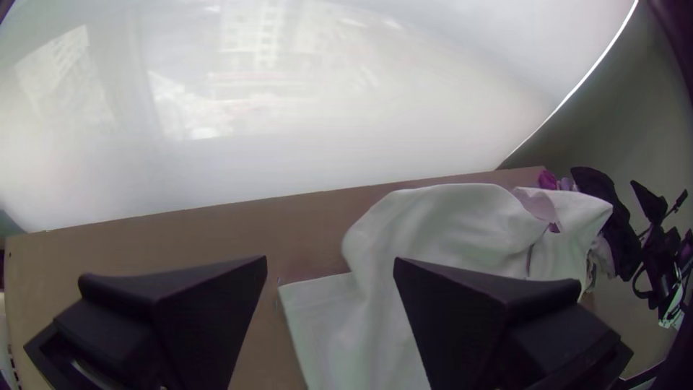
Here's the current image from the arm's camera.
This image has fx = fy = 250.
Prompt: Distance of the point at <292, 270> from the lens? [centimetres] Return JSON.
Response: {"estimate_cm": 22.5}

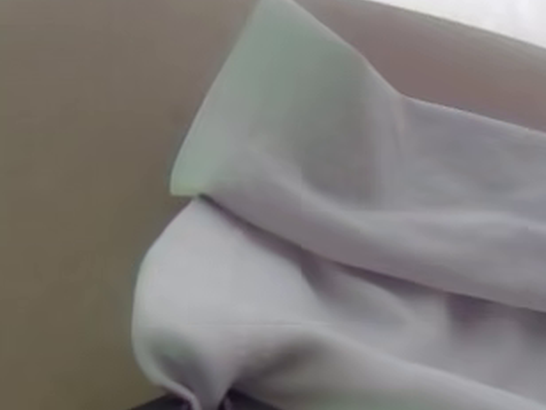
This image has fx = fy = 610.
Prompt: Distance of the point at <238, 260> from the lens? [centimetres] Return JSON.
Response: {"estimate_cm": 24.5}

